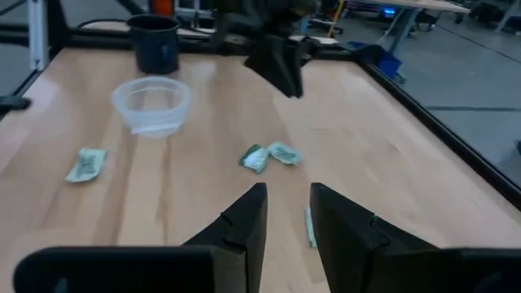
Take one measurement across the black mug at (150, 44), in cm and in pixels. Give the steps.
True span ≈ 8.2 cm
Endpoints: (133, 44), (177, 44)
Span in pixels = 177 − 133 = 44 px
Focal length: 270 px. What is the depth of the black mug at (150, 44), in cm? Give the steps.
Depth = focal length × true span / span in pixels = 270 × 8.2 / 44 = 50.3 cm
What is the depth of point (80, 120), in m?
0.395
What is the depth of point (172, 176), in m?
0.338
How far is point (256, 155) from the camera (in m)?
0.377
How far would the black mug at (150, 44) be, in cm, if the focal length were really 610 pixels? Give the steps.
Depth = focal length × true span / span in pixels = 610 × 8.2 / 44 = 113.7 cm
